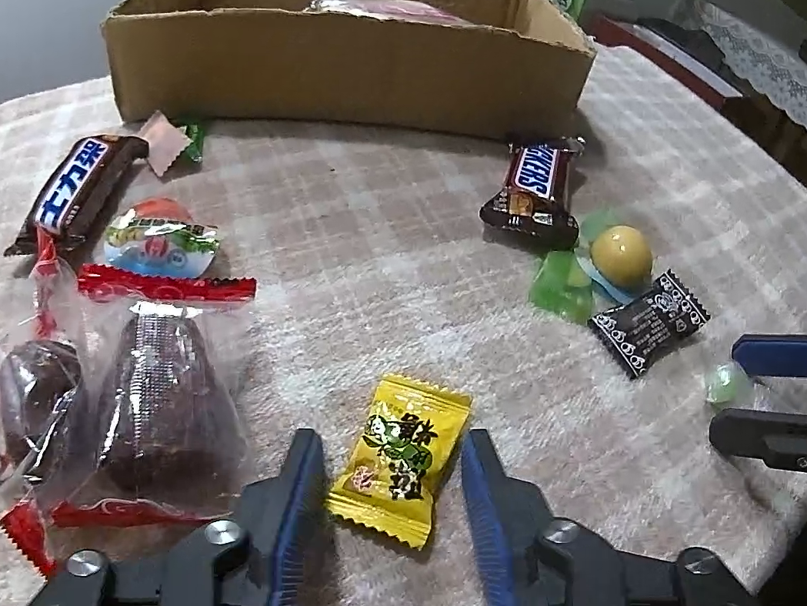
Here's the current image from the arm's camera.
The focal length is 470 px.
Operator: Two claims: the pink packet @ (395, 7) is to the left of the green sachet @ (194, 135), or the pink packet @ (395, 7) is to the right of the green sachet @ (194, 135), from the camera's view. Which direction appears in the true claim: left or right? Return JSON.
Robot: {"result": "right"}
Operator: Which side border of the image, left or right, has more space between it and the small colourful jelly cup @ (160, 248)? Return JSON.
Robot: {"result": "right"}
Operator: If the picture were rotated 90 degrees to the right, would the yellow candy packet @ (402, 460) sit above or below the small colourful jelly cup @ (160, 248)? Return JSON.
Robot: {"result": "below"}
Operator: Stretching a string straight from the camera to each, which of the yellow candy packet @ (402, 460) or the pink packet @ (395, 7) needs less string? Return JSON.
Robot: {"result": "the yellow candy packet"}
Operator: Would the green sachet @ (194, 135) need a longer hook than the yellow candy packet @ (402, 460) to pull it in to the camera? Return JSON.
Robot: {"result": "yes"}
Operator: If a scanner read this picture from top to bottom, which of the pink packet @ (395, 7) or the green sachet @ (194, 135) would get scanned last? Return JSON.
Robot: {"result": "the green sachet"}
